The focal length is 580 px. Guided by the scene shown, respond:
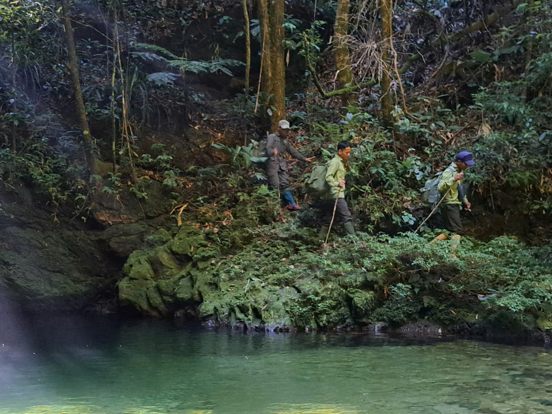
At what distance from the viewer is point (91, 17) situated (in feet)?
51.5

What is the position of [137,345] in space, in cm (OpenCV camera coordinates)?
(-214, 213, 870)

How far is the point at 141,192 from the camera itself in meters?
13.1

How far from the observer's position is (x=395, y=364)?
6.93 metres

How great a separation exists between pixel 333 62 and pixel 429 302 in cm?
971

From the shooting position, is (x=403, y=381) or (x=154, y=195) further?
(x=154, y=195)

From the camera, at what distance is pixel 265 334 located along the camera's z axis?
31.5 ft

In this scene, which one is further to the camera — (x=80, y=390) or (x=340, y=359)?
(x=340, y=359)

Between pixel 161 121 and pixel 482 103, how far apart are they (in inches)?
307

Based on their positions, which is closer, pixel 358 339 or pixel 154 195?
pixel 358 339

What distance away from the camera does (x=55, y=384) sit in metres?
6.20

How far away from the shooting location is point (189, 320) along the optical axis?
11.0 meters

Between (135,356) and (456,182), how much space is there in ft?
21.8

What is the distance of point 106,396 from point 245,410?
1.56 metres

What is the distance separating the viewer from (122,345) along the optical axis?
8.73 metres

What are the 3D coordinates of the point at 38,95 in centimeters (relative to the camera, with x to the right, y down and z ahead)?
(-623, -294, 1482)

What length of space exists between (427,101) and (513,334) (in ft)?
24.9

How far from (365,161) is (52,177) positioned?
7.04 m

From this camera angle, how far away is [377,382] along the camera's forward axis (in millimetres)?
6083

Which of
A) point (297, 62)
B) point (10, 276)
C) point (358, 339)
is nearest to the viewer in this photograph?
point (358, 339)

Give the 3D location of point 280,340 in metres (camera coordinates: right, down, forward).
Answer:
(0.07, 2.08, 8.97)

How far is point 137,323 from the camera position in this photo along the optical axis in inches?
430

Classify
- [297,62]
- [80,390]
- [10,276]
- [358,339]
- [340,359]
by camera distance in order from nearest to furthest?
[80,390] < [340,359] < [358,339] < [10,276] < [297,62]
